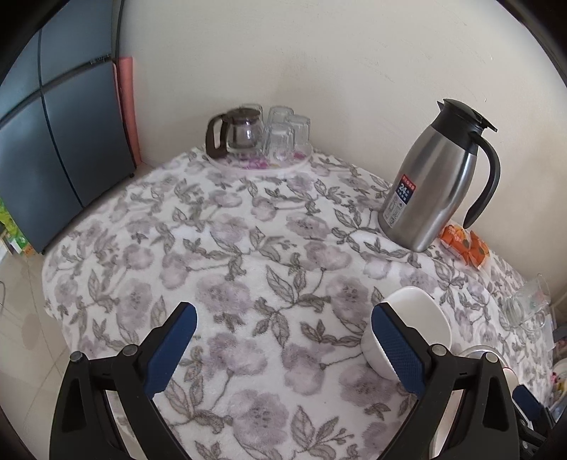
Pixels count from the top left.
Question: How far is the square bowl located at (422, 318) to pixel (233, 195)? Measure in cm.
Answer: 37.6 cm

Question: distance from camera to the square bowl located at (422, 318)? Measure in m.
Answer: 0.231 m

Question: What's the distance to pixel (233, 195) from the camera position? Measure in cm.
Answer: 39.9 cm

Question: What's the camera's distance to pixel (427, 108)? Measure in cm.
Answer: 34.4 cm

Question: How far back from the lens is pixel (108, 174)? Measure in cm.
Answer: 94.2 cm

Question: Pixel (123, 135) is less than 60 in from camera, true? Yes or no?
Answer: yes

